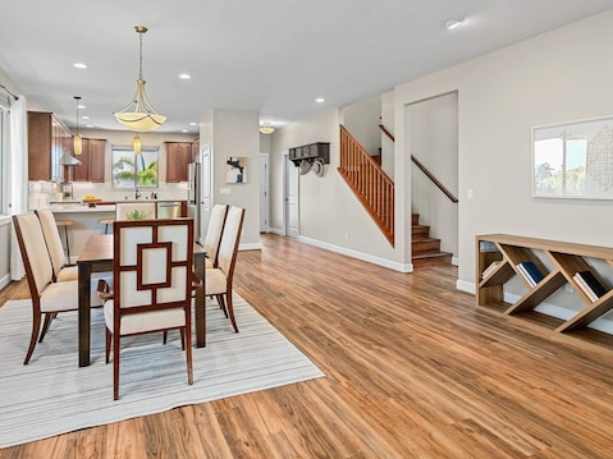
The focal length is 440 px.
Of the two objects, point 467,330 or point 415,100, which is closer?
point 467,330

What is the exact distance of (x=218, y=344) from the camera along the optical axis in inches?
137

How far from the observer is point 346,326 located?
12.6 feet

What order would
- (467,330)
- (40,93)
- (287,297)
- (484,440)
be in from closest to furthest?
1. (484,440)
2. (467,330)
3. (287,297)
4. (40,93)

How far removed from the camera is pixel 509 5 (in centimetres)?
331

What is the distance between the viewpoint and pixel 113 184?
1130 cm

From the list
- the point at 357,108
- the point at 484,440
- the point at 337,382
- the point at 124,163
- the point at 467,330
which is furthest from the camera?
the point at 124,163

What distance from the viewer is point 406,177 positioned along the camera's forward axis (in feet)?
19.8

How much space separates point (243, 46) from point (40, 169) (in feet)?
13.3

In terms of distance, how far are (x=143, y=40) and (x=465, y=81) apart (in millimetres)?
3428

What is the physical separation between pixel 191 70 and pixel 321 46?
190 cm

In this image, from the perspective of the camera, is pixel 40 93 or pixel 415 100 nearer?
pixel 415 100

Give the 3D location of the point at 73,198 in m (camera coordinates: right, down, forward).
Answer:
(-5.39, -0.73, 10.78)

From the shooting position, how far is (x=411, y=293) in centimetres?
496

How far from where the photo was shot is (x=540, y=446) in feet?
6.48

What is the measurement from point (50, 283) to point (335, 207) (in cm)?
533

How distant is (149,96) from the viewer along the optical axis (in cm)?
713

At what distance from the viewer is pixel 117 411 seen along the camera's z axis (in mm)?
2502

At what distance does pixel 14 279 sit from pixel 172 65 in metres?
3.46

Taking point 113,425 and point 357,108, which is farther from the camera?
point 357,108

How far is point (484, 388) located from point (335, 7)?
3025 mm

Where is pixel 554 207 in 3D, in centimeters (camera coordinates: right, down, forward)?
(230, -20, 385)

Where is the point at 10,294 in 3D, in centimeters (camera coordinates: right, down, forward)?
(-334, 74, 535)
